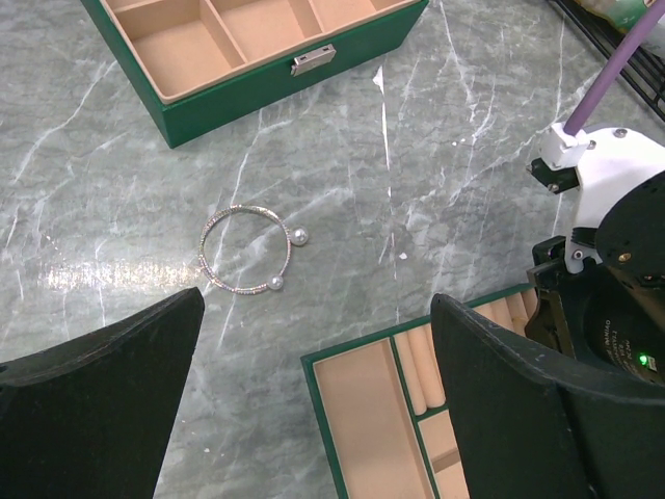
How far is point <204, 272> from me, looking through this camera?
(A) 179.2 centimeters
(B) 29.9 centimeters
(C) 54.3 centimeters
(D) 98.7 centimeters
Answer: (B) 29.9 centimeters
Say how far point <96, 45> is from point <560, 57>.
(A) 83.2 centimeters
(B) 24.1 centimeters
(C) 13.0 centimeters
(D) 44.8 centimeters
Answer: (D) 44.8 centimeters
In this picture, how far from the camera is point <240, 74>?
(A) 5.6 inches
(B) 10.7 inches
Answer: (B) 10.7 inches
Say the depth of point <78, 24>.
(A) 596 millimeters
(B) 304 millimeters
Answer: (B) 304 millimeters
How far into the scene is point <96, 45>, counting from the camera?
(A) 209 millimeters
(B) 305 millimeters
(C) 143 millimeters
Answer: (B) 305 millimeters
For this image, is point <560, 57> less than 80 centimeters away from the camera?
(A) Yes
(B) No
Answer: (A) Yes
